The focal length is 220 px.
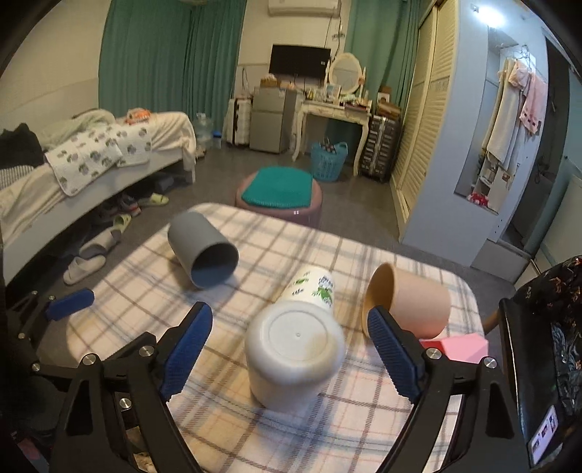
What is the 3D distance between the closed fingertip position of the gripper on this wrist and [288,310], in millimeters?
19

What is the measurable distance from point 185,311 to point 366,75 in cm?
278.1

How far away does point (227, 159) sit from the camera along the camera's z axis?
222.8cm

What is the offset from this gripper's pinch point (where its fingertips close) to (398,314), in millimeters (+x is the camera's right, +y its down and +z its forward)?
(105, 33, 68)

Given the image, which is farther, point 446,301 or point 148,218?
point 148,218

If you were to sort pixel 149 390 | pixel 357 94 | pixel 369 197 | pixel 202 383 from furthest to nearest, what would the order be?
pixel 357 94 > pixel 369 197 > pixel 202 383 > pixel 149 390

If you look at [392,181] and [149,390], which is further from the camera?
[392,181]

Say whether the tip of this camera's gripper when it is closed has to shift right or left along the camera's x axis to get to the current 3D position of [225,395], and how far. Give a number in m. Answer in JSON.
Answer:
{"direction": "left", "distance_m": 0.064}

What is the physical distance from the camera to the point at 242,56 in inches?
87.25

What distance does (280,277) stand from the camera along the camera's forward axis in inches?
12.17

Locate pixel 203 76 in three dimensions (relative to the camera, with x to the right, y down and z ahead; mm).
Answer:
(-1325, -2571, 2513)

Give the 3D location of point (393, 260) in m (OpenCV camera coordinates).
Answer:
(0.181, 0.028, 0.366)

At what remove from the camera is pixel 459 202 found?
3.397ft

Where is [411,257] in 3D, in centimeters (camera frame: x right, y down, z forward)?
(74.8, 8.0, 125.2)

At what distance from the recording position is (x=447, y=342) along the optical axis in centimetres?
17.2

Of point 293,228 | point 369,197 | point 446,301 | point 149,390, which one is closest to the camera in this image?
point 149,390

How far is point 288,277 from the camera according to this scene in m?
0.312

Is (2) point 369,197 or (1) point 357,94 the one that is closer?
(2) point 369,197

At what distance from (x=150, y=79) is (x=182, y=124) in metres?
1.951

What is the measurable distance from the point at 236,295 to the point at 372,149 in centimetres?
227.1

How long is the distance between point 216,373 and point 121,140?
130.6 cm

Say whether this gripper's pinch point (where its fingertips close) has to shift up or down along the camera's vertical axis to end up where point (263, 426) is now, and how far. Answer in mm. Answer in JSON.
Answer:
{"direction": "down", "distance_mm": 129}

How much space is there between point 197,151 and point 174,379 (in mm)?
2585

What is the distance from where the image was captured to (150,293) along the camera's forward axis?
252mm

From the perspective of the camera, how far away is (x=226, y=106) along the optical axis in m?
2.715

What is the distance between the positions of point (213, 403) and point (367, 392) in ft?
0.510

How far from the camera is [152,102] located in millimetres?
2229
